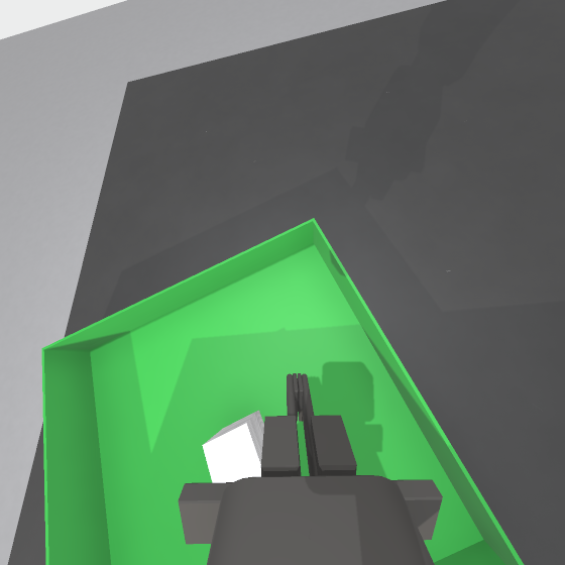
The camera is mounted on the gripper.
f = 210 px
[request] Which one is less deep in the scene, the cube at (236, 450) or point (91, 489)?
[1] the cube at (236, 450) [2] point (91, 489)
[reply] [1]
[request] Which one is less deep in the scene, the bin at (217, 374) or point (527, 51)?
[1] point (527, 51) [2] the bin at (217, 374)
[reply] [2]
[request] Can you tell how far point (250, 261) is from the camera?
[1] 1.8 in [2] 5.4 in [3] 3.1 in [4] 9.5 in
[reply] [4]
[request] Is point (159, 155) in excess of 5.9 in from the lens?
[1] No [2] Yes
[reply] [2]
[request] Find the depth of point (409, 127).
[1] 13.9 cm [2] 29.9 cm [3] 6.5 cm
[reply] [2]
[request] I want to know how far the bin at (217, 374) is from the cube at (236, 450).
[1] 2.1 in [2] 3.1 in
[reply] [2]
